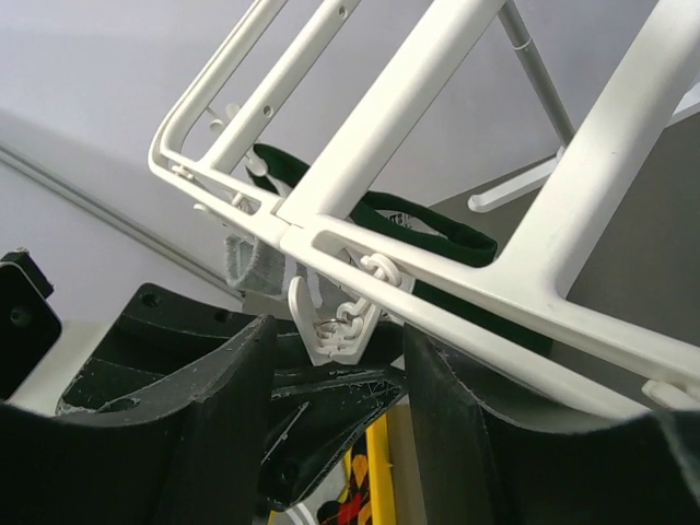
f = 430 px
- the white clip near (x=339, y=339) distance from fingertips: 1.5 cm
